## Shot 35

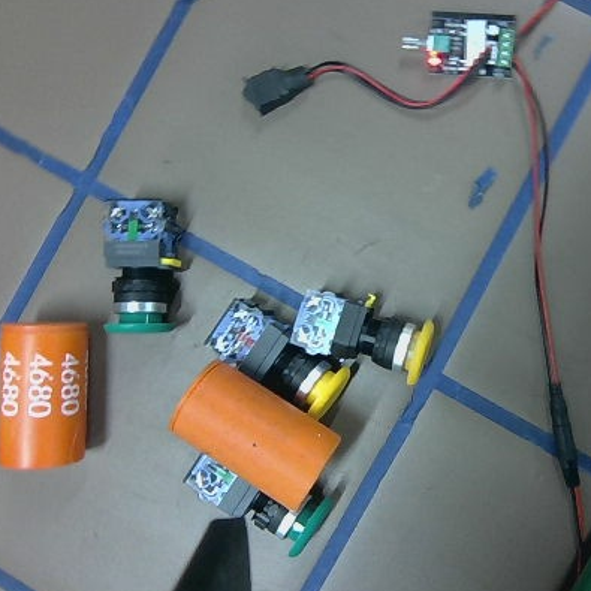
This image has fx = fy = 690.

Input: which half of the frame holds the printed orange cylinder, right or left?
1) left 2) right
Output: 1)
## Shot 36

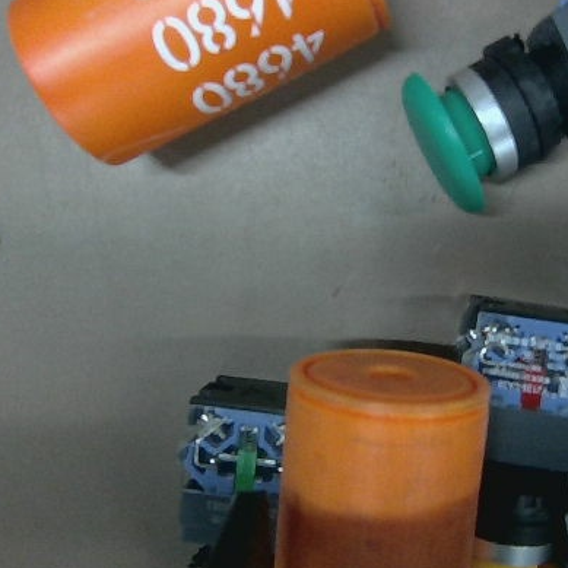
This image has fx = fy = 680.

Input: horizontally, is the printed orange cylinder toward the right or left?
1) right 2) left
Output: 1)
